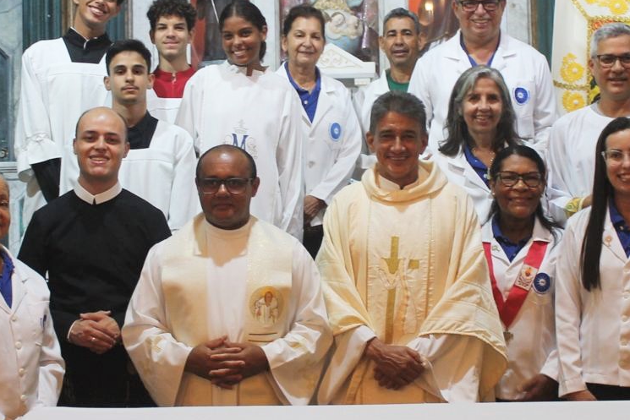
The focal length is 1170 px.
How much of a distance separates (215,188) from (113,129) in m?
0.60

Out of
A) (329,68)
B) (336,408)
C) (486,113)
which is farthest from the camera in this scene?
(329,68)

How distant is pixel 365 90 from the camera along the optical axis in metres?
6.68

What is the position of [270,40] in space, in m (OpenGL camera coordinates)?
(-0.35, 1.34, -9.18)

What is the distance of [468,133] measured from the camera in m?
5.09

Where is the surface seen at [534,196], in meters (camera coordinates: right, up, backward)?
(0.84, 0.05, -4.51)

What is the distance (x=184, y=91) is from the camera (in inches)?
226

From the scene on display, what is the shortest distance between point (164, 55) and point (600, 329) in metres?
2.66

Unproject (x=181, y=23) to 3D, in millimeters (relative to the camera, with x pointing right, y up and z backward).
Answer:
(-644, 901, -5587)

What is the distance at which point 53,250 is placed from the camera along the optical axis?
14.8 feet

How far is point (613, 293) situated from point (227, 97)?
211cm

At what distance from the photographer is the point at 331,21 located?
900 centimetres

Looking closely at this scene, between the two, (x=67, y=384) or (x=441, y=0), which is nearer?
(x=67, y=384)

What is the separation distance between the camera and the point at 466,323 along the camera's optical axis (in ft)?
13.5

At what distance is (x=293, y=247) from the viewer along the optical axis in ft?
13.7

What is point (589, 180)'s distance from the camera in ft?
17.1

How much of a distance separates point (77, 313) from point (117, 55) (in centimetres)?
125

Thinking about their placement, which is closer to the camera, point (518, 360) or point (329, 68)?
point (518, 360)

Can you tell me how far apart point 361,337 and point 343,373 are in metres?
0.15

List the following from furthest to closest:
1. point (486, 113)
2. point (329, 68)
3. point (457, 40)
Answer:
point (329, 68), point (457, 40), point (486, 113)

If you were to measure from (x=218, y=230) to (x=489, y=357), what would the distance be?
3.52 feet

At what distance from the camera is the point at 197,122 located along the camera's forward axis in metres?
5.55

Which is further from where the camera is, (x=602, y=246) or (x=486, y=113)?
(x=486, y=113)
